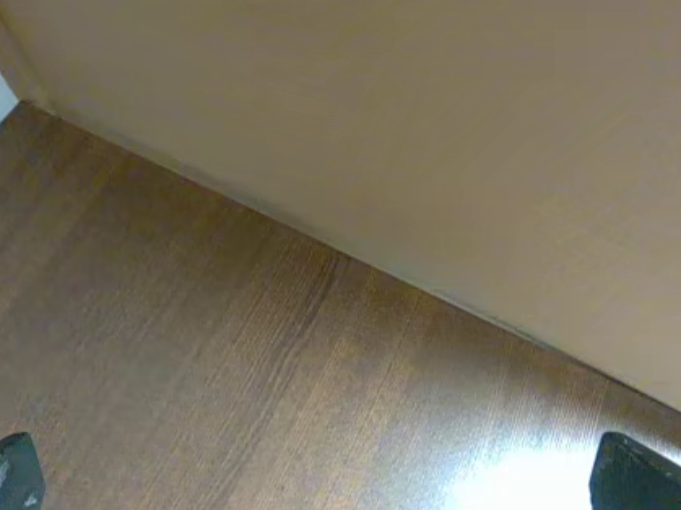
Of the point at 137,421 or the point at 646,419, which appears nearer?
the point at 137,421

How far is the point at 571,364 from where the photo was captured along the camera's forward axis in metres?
0.54

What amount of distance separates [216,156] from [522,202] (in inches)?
11.32

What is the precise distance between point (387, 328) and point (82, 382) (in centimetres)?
29.4

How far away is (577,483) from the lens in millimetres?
92

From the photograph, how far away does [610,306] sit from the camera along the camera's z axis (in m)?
0.43

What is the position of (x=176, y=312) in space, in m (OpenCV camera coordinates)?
(-0.161, 0.057, 0.511)

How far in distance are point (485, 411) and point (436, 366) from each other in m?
0.06

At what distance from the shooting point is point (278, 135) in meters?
0.43

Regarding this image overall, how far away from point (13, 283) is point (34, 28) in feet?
0.79

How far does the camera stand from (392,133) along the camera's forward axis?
0.37m

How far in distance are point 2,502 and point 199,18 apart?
35.1cm

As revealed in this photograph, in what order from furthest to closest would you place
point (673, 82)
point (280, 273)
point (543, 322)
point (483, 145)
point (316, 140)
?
point (280, 273), point (543, 322), point (316, 140), point (483, 145), point (673, 82)

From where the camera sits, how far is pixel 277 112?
0.41 meters

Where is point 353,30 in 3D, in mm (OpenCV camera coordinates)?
(7, -131, 311)

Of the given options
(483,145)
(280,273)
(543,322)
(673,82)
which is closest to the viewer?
(673,82)

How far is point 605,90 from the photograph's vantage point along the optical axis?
0.27m

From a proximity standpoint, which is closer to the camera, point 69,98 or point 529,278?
point 529,278

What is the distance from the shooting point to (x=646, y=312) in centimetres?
41.6

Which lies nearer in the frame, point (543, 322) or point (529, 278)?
point (529, 278)

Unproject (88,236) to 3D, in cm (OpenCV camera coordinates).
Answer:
(-26.0, -1.9, 53.4)

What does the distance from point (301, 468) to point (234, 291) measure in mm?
181

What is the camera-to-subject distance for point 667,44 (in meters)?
0.24
